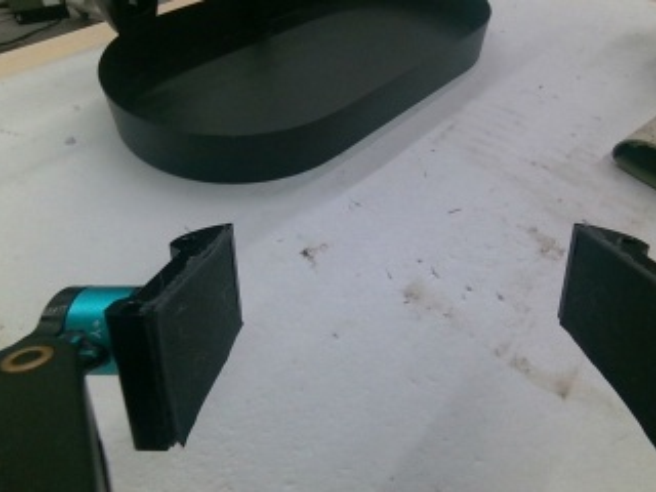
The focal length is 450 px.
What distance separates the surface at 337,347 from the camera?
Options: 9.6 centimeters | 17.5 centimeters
17.5 centimeters
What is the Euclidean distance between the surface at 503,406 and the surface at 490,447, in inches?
0.6 inches.
